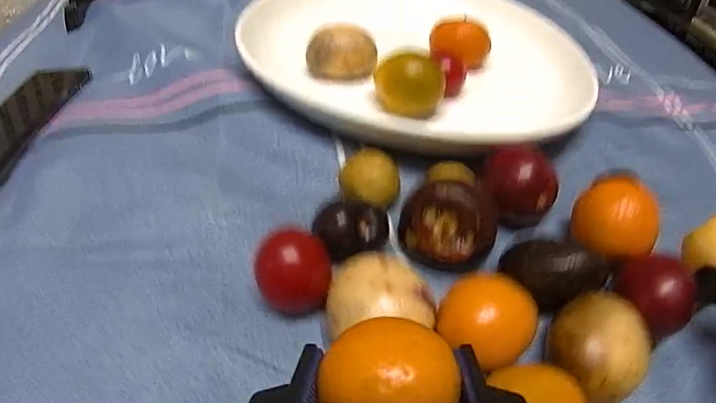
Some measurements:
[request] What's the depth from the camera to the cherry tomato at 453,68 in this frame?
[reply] 24.9 cm.
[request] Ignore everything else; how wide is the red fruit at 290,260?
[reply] 2.8 cm.
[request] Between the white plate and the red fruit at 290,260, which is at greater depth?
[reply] The white plate.
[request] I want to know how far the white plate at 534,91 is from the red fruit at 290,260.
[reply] 23.1 cm.
